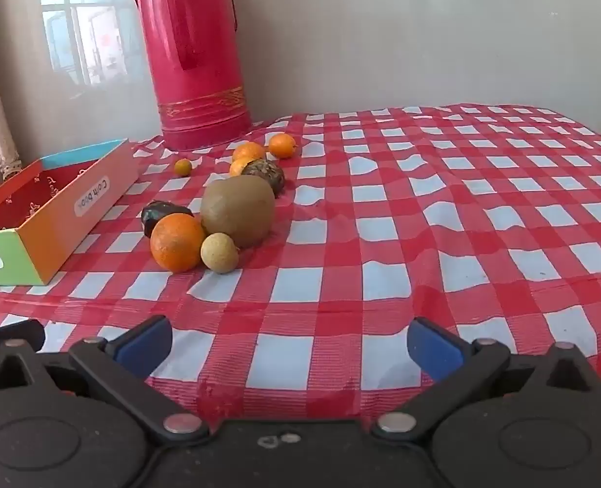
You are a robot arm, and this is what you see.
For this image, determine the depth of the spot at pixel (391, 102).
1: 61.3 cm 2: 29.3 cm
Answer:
1
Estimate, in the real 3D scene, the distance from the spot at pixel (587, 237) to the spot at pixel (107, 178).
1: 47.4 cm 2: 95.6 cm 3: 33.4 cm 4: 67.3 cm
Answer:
1
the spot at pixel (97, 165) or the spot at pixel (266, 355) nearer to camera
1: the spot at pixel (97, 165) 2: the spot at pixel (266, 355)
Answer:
2
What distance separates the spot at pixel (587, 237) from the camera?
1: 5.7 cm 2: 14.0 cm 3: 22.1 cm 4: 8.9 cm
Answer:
3
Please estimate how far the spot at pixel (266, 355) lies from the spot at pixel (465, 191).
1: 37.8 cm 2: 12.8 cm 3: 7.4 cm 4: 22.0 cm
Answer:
4
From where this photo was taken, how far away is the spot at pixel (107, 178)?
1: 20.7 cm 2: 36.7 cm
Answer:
2
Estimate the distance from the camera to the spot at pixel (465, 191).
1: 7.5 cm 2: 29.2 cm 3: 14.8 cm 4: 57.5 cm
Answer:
2
